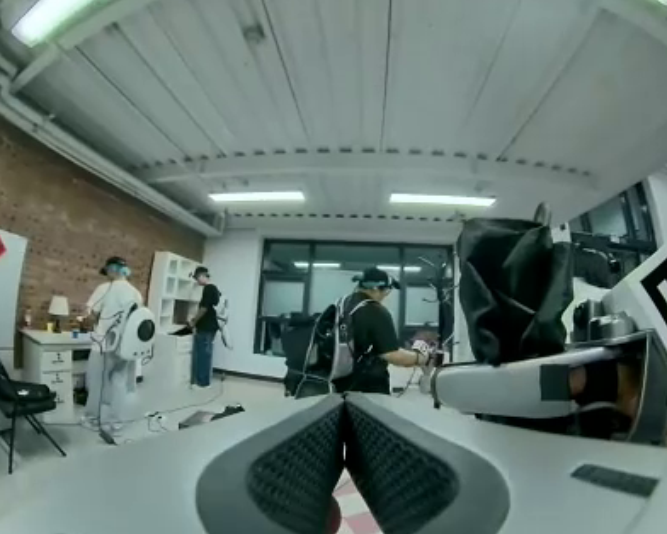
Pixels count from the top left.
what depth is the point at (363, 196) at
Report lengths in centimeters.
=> 371.9 cm
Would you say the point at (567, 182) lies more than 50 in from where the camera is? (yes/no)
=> Yes
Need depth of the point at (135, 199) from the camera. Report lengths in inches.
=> 120.9 in
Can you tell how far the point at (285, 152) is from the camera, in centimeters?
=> 273.4 cm
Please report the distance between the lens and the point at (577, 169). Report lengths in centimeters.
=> 224.2 cm
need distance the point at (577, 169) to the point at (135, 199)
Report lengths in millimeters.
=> 5770 mm
